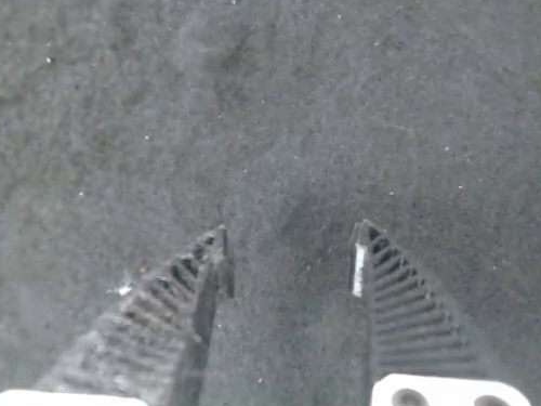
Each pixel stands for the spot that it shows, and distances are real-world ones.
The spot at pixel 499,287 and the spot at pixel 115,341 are 11 cm apart.
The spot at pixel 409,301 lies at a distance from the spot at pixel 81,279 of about 10 cm.
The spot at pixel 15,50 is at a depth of 15 cm.
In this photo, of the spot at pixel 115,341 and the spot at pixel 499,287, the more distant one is the spot at pixel 499,287.
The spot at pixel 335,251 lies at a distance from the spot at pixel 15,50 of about 11 cm.
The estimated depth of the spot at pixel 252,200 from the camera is 15 cm.
